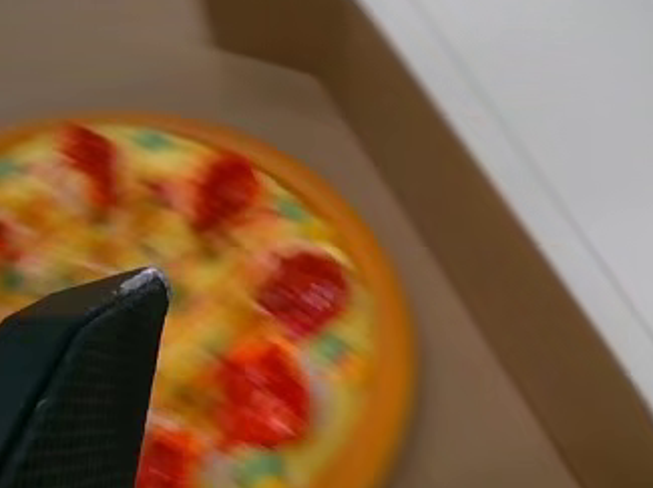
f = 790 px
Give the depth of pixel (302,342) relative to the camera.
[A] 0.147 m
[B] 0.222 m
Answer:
B
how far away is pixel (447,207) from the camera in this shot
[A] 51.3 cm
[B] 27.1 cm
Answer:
B
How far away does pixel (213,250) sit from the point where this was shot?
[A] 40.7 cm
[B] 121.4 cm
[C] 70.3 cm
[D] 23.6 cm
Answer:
D
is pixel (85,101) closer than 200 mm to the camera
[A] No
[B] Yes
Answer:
A
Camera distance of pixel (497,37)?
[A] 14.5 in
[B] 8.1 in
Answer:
A
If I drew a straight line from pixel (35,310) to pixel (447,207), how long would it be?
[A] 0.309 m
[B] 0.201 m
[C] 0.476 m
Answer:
B
